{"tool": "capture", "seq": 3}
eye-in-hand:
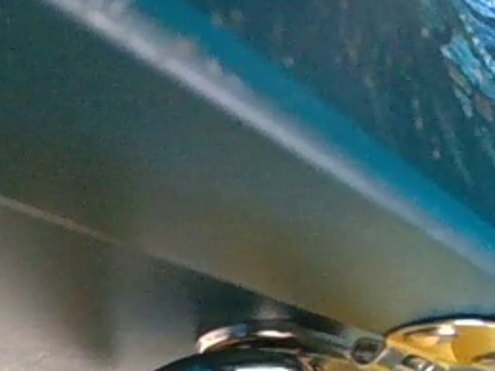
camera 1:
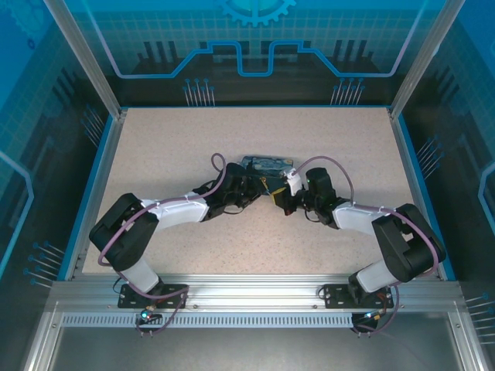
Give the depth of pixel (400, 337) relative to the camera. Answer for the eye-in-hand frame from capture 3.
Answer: About 3.1 inches.
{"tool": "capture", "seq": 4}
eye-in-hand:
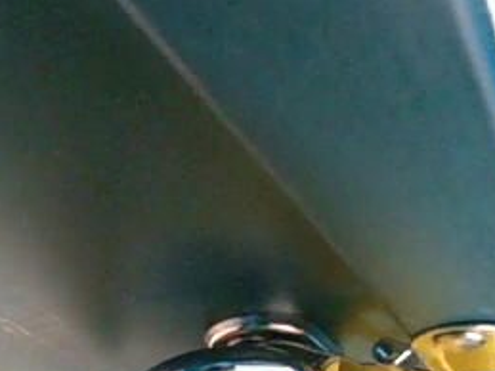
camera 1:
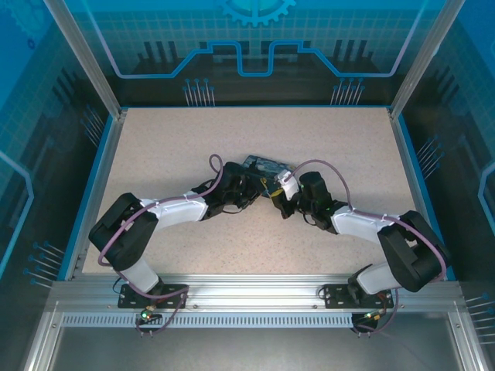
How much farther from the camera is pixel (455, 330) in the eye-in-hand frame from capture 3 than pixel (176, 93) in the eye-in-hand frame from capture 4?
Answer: 1.0 inches.
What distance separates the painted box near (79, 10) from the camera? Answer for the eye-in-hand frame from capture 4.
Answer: About 1.9 inches.
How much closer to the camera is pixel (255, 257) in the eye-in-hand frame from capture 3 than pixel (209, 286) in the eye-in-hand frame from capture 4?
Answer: 0.9 inches.
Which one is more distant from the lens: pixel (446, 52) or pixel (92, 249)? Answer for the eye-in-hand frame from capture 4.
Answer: Pixel (92, 249).
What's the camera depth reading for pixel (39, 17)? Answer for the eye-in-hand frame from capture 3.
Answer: About 1.4 inches.
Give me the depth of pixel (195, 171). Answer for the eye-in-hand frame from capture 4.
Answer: About 2.6 inches.
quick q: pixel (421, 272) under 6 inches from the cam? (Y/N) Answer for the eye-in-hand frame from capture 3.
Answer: Y.
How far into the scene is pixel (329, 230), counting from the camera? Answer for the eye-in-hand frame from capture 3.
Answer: About 2.3 inches.
